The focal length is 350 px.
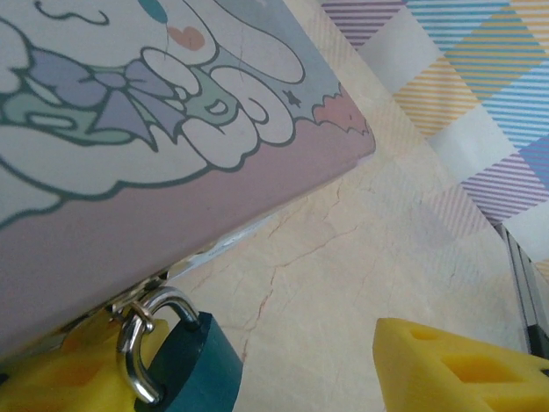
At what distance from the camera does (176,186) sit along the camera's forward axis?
4.7cm

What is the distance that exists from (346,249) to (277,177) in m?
0.156

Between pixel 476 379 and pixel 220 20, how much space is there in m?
0.094

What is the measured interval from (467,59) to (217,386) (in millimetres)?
546

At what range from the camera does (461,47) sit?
476 mm

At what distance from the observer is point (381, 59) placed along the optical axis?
52.4cm

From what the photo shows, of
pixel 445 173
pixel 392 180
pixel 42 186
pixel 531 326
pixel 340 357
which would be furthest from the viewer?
pixel 445 173

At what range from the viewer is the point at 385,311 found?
20.3 cm

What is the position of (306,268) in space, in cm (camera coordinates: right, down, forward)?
(1.6, 3.1, 17.4)

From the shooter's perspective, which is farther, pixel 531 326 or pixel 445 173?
pixel 445 173

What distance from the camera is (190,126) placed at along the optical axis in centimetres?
5.4

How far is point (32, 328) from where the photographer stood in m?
0.031

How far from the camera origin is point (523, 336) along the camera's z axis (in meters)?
0.343

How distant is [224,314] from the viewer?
0.425ft

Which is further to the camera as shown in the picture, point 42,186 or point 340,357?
point 340,357

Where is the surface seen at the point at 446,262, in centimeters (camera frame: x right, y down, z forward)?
(15.3, 5.0, 30.6)

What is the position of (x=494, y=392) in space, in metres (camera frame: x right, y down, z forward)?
(0.037, 0.031, 0.058)

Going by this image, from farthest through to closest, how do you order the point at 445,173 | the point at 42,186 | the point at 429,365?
the point at 445,173
the point at 429,365
the point at 42,186

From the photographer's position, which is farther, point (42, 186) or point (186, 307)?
point (186, 307)

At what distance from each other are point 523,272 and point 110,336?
0.555 m

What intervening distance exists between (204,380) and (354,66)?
429mm

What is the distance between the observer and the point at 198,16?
0.071 m

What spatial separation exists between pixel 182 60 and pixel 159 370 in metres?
0.063
